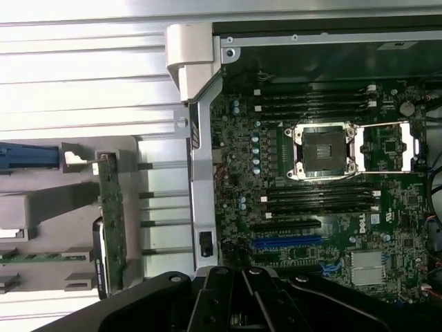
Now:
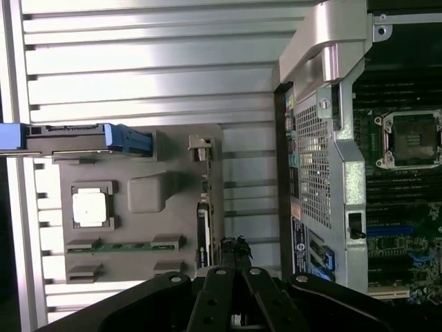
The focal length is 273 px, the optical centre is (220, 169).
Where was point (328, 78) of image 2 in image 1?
[182, 98]
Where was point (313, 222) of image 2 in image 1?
hidden
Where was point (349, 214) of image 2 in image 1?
[200, 233]
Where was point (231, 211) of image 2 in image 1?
[148, 222]
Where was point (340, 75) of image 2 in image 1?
[190, 95]
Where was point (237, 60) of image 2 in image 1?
[151, 72]
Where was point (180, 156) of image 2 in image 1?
hidden
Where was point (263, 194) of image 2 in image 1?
[179, 204]
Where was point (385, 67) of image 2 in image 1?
[291, 80]
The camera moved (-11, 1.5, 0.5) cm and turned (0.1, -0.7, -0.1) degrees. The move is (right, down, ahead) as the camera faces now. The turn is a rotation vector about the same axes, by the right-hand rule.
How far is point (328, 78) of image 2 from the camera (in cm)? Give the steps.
In image 1: (182, 98)
Lens distortion: small
Corrected for the turn = (182, 98) rotated by (-0.1, 0.7, 0.1) degrees = (186, 99)
Parallax in x = 186 − 328 = -142 px
Pixels from centre = 186 − 220 = -34 px
Depth = (focal length × move right − pixels from centre × move ahead) ÷ parallax = (273 × (-11) − (-34) × 0.5) ÷ (-142) = (-3003 − (-17)) ÷ (-142) = -2986 ÷ (-142) = 21.0 cm
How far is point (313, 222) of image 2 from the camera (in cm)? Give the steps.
In image 1: hidden, so can't triangulate
Depth ≈ 26.9 cm
